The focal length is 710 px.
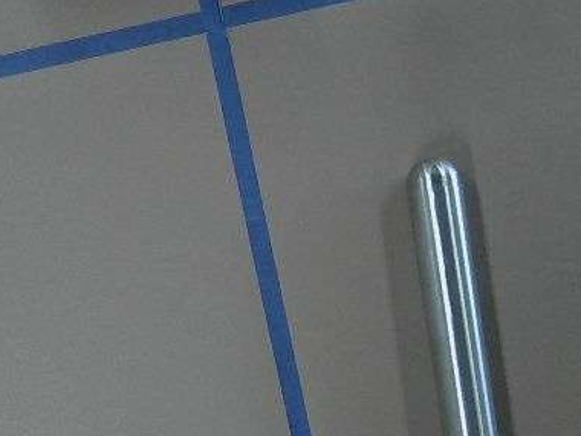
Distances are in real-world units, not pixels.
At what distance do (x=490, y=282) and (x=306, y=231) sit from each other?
0.300ft

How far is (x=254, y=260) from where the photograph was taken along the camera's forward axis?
13.36 inches

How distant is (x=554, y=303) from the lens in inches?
13.80

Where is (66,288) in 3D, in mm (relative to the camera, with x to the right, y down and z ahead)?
(-107, 34, 333)

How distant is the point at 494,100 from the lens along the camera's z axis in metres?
0.345

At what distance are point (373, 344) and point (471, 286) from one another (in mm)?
54

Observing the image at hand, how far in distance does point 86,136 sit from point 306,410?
169mm

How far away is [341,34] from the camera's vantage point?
33.9 cm

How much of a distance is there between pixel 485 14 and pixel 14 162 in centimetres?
22.9

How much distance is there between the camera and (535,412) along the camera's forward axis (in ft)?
1.154

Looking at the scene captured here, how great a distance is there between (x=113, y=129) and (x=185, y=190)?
4.4 centimetres

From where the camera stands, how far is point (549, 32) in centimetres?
34.6

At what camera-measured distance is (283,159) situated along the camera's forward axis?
0.339 metres

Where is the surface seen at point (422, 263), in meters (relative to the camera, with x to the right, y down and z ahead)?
(0.061, 0.021, 0.333)

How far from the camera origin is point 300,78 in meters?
0.338

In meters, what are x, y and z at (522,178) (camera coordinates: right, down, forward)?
(0.109, -0.018, 0.347)

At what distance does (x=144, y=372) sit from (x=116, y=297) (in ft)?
0.128

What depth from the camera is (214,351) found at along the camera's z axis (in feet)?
1.114
